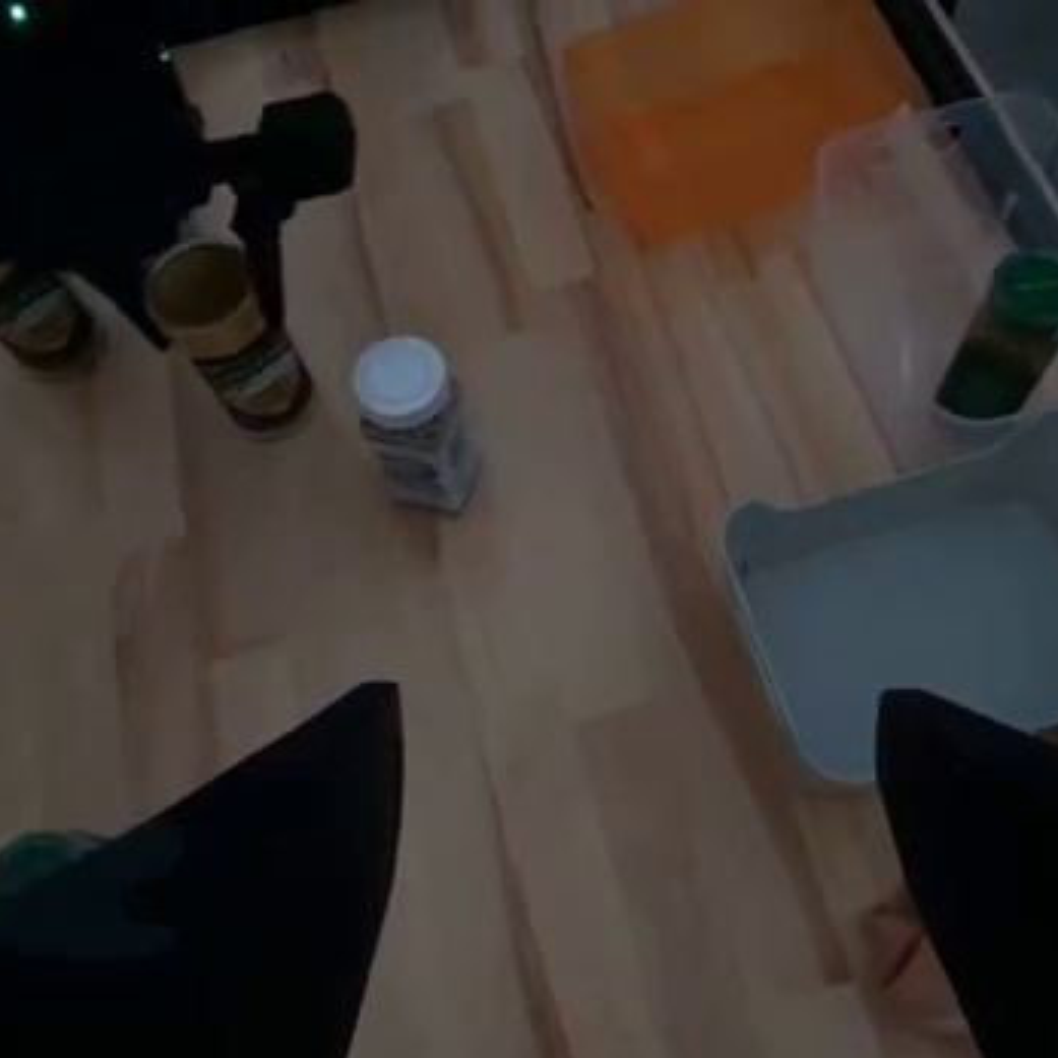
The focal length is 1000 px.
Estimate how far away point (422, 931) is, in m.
0.473
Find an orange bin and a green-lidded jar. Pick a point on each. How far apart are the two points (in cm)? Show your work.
Orange bin: at (721, 86), depth ≈ 67.5 cm
Green-lidded jar: at (1038, 294), depth ≈ 46.0 cm
Gap across the image ≈ 22.8 cm
Depth gap = 67.5 - 46.0 = 21.5 cm
Total distance = √(gap across the image² + depth gap²) = √(22.8² + 21.5²) = 31.3 cm
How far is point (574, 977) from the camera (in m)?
0.460
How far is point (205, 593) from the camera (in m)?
0.552
